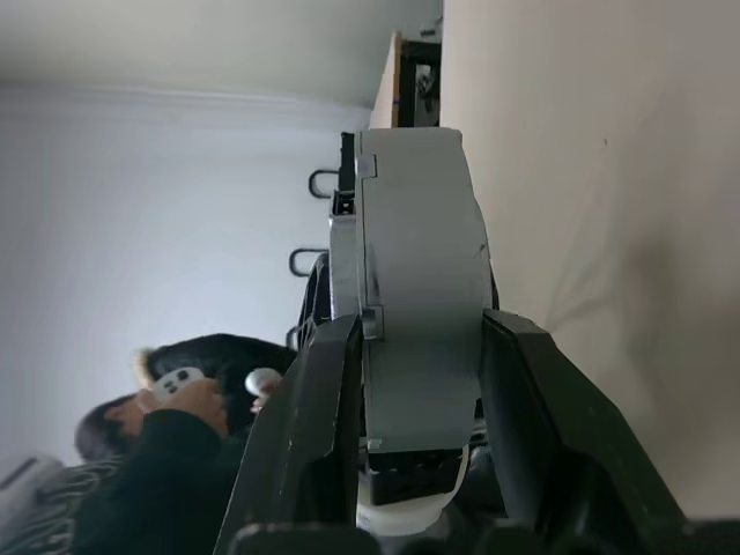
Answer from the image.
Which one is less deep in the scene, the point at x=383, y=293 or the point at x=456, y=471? point at x=383, y=293
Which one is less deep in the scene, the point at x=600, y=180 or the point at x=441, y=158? point at x=441, y=158
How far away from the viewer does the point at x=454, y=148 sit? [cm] 11.2
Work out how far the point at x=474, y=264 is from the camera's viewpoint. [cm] 9.4
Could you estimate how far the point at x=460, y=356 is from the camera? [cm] 9.7
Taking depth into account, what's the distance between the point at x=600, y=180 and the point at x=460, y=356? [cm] 19.8
